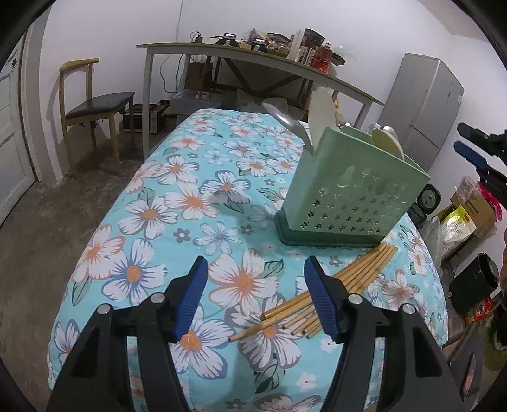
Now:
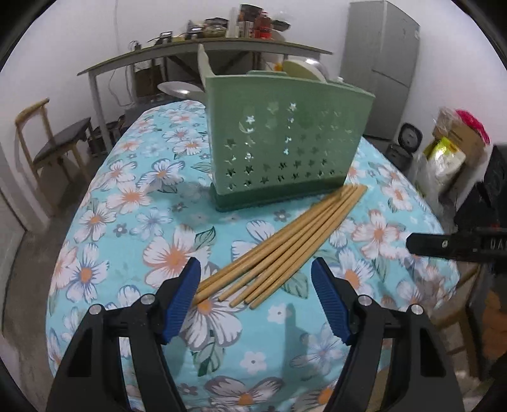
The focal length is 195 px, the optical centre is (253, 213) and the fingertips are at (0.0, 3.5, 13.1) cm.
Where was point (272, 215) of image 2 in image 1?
[328, 258]
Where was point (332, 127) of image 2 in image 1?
[394, 197]
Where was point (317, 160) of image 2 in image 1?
[373, 220]
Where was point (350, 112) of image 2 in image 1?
[411, 188]
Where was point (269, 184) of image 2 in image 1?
[332, 231]
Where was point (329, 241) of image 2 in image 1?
[366, 290]
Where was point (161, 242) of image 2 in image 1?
[229, 261]
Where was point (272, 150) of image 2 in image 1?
[348, 205]
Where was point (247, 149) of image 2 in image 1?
[333, 199]
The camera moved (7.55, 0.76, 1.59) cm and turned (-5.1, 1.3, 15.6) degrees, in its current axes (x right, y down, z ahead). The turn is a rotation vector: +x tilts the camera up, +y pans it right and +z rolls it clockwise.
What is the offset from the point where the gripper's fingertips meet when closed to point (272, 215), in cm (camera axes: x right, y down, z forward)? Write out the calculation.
In image 1: (328, 258)
Lens distortion: too large to triangulate
Estimated depth ≈ 21.3 cm
Right of the camera = (x − centre x) × depth ÷ focal length = (272 − 253) × 21.3 ÷ 195 = 2.1 cm
Down from the camera = (y − centre y) × depth ÷ focal length = (215 − 213) × 21.3 ÷ 195 = 0.2 cm
Offset = (right, down, depth) − fingertips = (2.1, 0.2, 21.3) − (0.0, 3.5, 13.1) = (2.1, -3.3, 8.2) cm
Would the fingertips close on that exact spot? no
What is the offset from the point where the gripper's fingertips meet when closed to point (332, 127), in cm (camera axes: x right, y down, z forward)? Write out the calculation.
In image 1: (394, 197)
Lens distortion: too large to triangulate
Estimated depth ≈ 18.2 cm
Right of the camera ≈ 8.4 cm
Down from the camera ≈ -9.2 cm
Offset = (right, down, depth) − fingertips = (8.4, -9.2, 18.2) − (0.0, 3.5, 13.1) = (8.4, -12.7, 5.1) cm
Would the fingertips close on that exact spot? no
